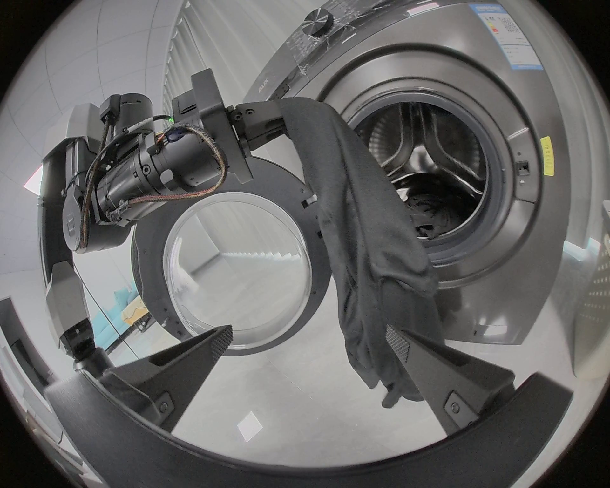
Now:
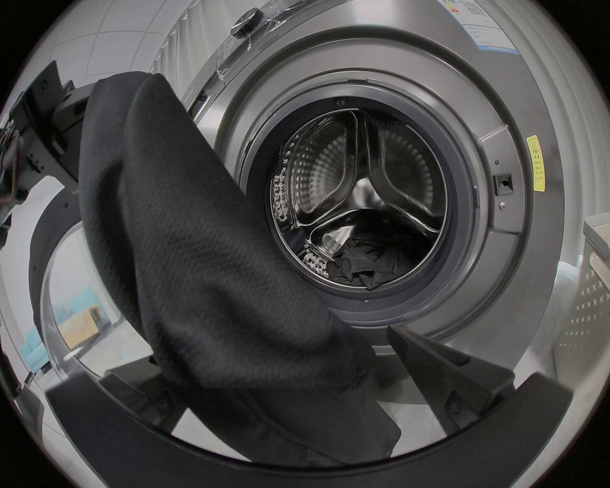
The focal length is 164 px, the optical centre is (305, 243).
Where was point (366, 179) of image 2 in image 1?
[421, 146]
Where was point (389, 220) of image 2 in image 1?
[441, 181]
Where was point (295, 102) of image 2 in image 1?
[378, 101]
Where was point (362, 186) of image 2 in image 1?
[417, 151]
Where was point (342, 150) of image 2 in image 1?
[397, 122]
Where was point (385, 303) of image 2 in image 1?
[442, 247]
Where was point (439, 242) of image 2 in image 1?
[482, 204]
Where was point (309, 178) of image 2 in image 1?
[368, 146]
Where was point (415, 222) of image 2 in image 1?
[464, 184]
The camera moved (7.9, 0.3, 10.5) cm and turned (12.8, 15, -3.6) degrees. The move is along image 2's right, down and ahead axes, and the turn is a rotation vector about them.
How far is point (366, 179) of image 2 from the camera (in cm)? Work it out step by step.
Same point in image 1: (421, 146)
Lens distortion: too large to triangulate
Depth ≈ 41.6 cm
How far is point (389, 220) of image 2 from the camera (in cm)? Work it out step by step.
Same point in image 1: (441, 181)
Lens distortion: too large to triangulate
Depth ≈ 42.1 cm
